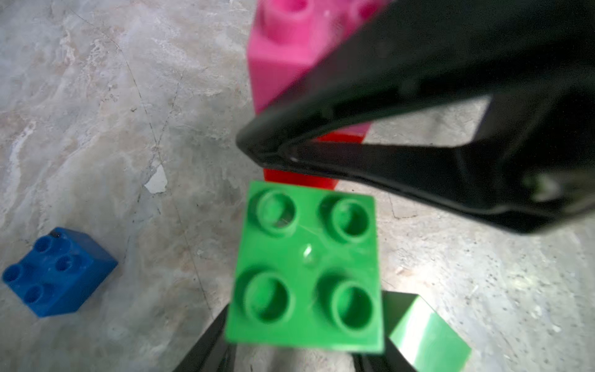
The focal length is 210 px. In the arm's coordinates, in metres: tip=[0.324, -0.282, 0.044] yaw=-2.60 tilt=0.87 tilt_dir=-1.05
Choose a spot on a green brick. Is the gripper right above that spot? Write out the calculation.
Green brick: at (306, 267)
Where the gripper would land: (293, 307)
Offset right in the picture ≈ 0.001 m
Offset up in the picture ≈ 0.013 m
Picture right, in the arm's axes = (cos(yaw), sin(yaw)) = (cos(-2.60), sin(-2.60)) = (-0.857, -0.516)
Picture up, in the arm's axes = (-sin(yaw), cos(yaw)) = (0.516, -0.857)
Move = offset right · picture right + offset up · picture up = 0.001 · (-0.857, -0.516) + 0.013 · (0.516, -0.857) = (0.006, -0.012) m
Goal = tip + move = (0.324, -0.282) + (0.006, -0.012) = (0.330, -0.294) m
Length of the move = √(0.006² + (-0.012)²) = 0.013 m
Lined up (within 0.02 m)? 0.013 < 0.02, so yes
